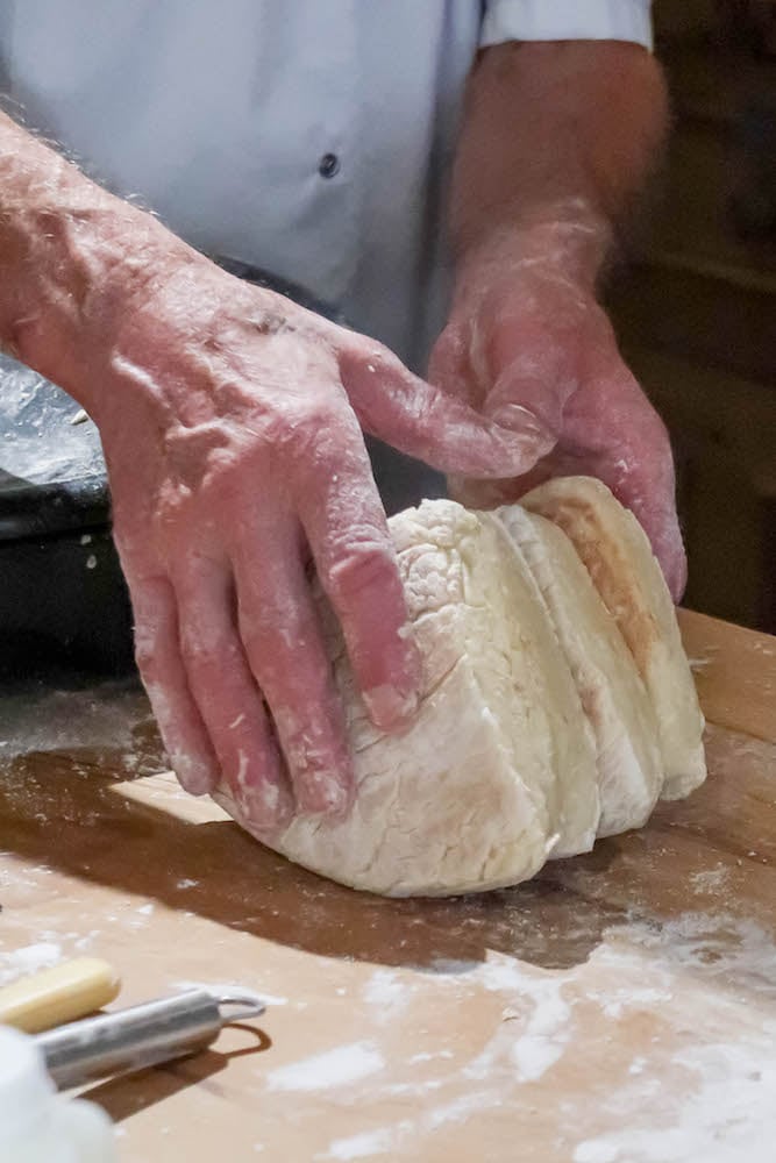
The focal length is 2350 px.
**Need depth of the metal kitchen tool from the camera. Answer in inches. No need to be exact. Reply in plain English.**
Estimated at 27 inches.

**Pixel (162, 640): more than 10 inches from the lens or not? (Y/N)**
Y.

**Estimate how far pixel (162, 640) lies from the metal kitchen tool at (142, 1035) in the physical scene. Answer in inches. No need to be exact. Reply in plain English.**
Roughly 7 inches in a straight line.

**What depth does the camera see pixel (216, 700) at? Answer in inches. No need to be exact. Reply in plain English.**
Maybe 31 inches.

